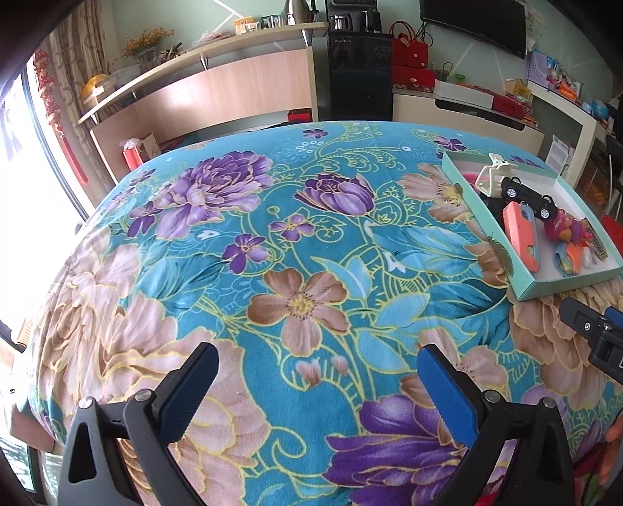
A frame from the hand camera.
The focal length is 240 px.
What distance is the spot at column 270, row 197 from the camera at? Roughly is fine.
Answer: 11 inches
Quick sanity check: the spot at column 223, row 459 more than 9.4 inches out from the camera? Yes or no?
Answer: no
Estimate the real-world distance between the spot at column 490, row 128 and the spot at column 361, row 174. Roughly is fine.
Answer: 61 inches
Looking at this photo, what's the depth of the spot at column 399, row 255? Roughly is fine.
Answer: 8 inches
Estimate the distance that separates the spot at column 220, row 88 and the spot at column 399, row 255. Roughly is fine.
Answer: 60 inches
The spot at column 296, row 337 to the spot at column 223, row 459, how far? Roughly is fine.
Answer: 4 inches
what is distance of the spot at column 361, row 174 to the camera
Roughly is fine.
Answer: 11 inches
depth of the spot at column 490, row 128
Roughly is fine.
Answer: 40 inches
